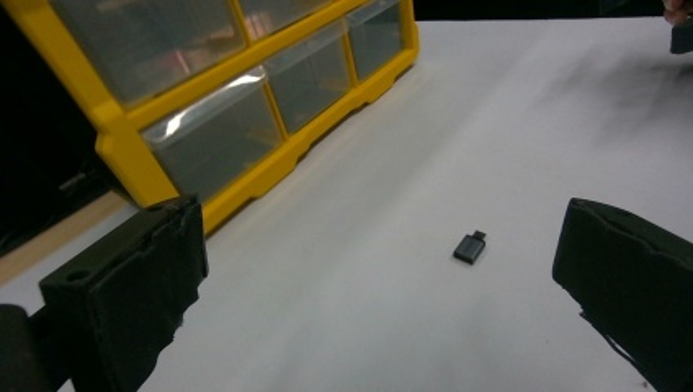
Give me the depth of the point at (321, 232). 11.2 inches.
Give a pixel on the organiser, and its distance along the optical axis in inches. (245, 105), 12.2 inches
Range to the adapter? 9.3 inches.
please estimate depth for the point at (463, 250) 9.3 inches.
